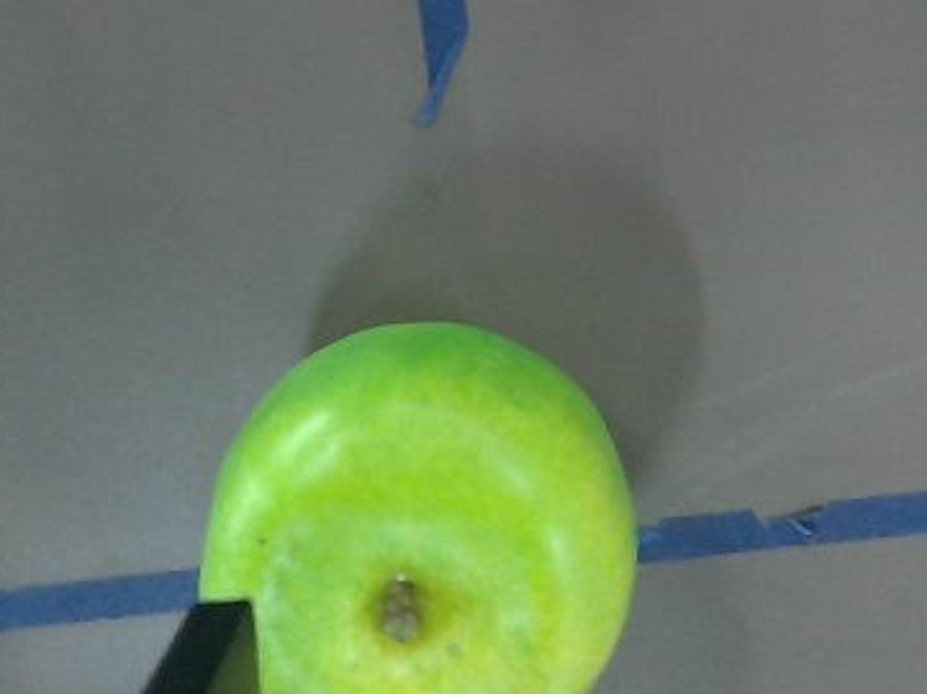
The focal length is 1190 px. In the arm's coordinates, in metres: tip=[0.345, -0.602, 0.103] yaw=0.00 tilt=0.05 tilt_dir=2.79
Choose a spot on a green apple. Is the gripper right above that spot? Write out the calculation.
Green apple: at (424, 525)
Going straight down, the gripper lands at: (603, 477)
Offset right in the image ≈ -0.031 m
Offset up in the image ≈ -0.004 m
Image right, in the arm's axes = (cos(yaw), sin(yaw)) = (cos(0.00), sin(0.00)) = (1.000, 0.000)
Image up, in the arm's axes = (-sin(yaw), cos(yaw)) = (0.000, 1.000)
Move = offset right · image right + offset up · image up = -0.031 · (1.000, 0.000) + (-0.004) · (0.000, 1.000) = (-0.031, -0.004) m
New position = tip + move = (0.345, -0.602) + (-0.031, -0.004) = (0.314, -0.606) m
Distance to move = √((-0.031)² + (-0.004)²) = 0.031 m
Lined up (within 0.02 m)? 0.031 ≥ 0.02, so no
